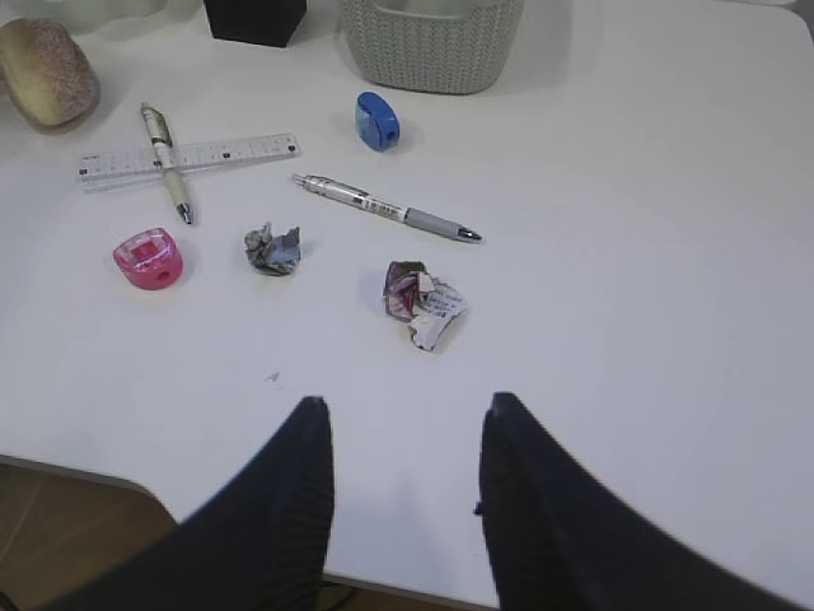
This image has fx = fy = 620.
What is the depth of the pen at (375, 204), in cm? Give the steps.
Physical span ≈ 15.1 cm
Endpoints: (293, 176), (480, 240)
Span in pixels = √((480 - 293)² + (240 - 176)²) = 198 px
Distance from the camera = focal length · physical span / span in pixels = 620 · 15.1 / 198 = 47.3 cm
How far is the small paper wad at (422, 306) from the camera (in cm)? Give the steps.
Physical span ≈ 4.8 cm
Endpoints: (386, 277), (446, 326)
Span in pixels = √((446 - 386)² + (326 - 277)²) = 77 px
Distance from the camera = focal length · physical span / span in pixels = 620 · 4.8 / 77 = 38.6 cm
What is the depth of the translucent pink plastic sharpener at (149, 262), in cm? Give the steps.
Physical span ≈ 4.0 cm
Endpoints: (136, 235), (162, 287)
Span in pixels = √((162 - 136)² + (287 - 235)²) = 58 px
Distance from the camera = focal length · physical span / span in pixels = 620 · 4.0 / 58 = 42.8 cm
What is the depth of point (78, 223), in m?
0.448
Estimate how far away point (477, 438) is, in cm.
34.9
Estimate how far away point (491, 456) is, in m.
0.108
